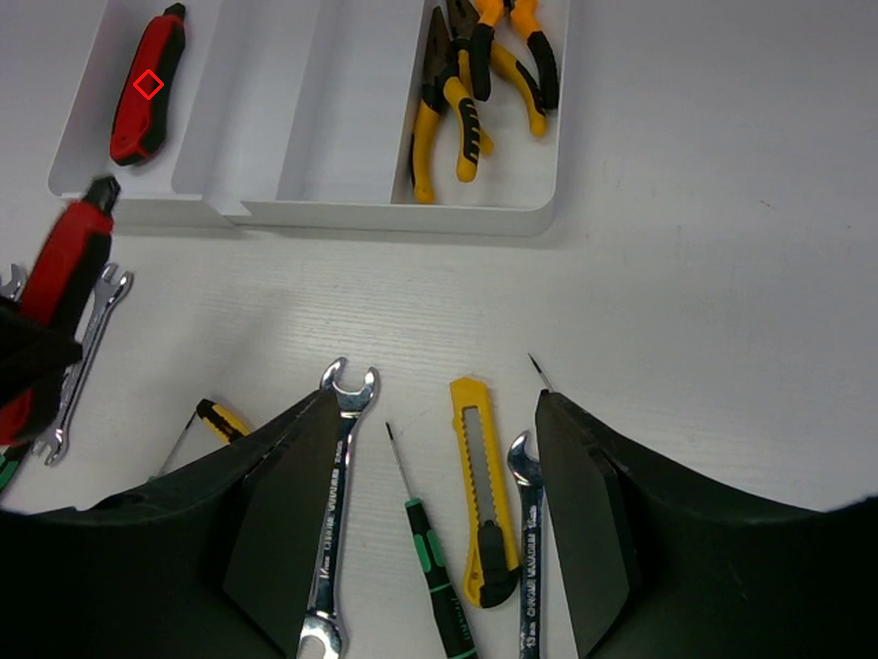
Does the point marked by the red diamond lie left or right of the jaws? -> From the hand's current position, the point marked by the red diamond is to the left.
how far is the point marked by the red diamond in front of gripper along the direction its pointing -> The fingertips would draw even with the point marked by the red diamond after a forward move of 33.6 cm.
